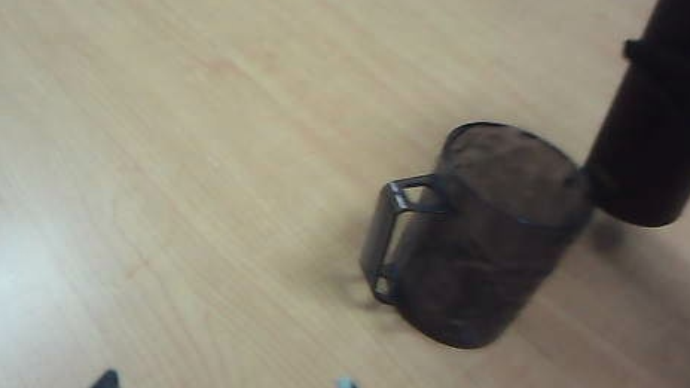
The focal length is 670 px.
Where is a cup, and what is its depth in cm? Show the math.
Pixel: (476, 287)
Opposite edges: (403, 316), (535, 136)
Apparent size = √((535 − 403)² + (316 − 136)²) = 223 px
Physical size ≈ 11.9 cm
Distance = focal length × physical size / apparent size = 670 × 11.9 / 223 = 35.8 cm
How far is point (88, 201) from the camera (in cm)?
37.5
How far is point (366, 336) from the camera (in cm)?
35.0
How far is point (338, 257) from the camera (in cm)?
38.8
